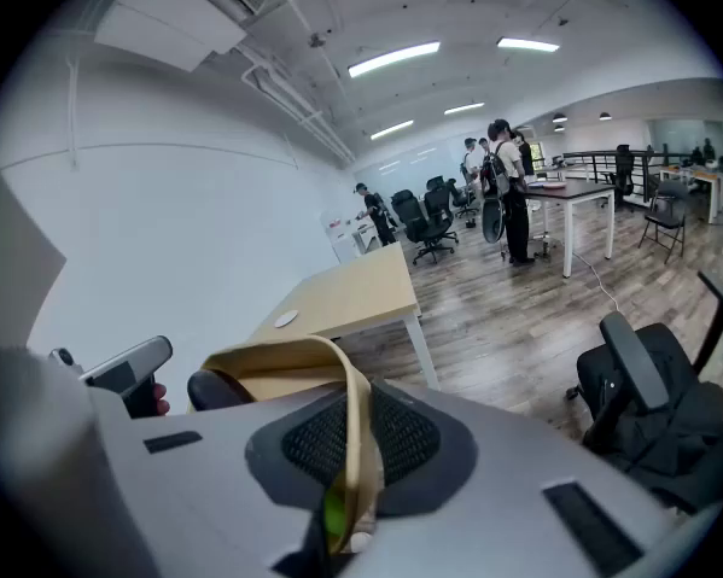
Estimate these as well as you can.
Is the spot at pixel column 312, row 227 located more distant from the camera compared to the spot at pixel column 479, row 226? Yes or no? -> No
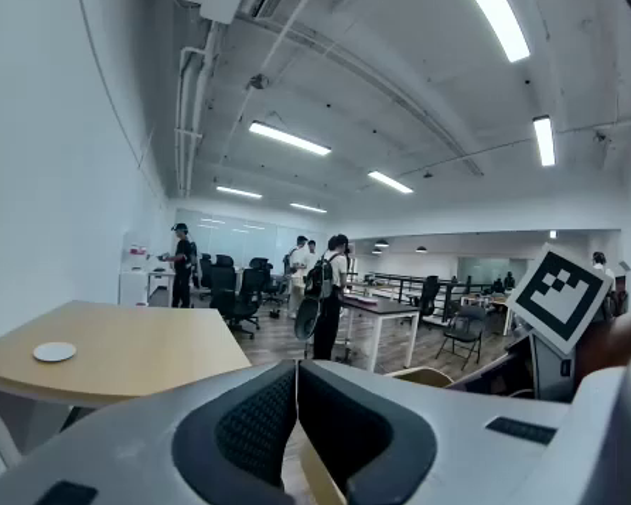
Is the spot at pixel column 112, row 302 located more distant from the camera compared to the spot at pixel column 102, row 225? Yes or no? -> Yes
